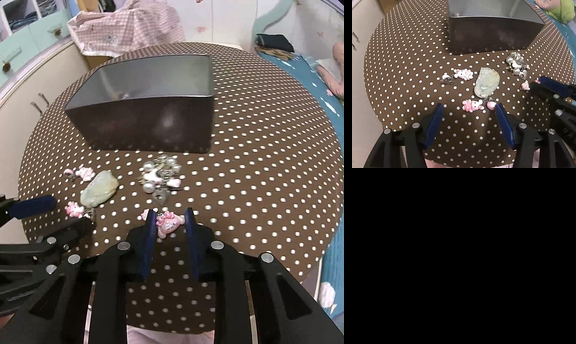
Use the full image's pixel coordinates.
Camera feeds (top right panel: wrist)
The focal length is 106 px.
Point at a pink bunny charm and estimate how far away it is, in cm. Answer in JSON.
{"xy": [472, 105], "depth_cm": 12.4}
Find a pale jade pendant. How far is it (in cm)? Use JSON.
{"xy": [487, 83], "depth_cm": 13.4}
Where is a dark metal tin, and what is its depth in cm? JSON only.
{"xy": [492, 32], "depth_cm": 12.5}
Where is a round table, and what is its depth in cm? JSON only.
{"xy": [405, 59], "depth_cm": 14.6}
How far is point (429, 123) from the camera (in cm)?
7.8
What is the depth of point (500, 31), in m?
0.125
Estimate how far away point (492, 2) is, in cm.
16.5
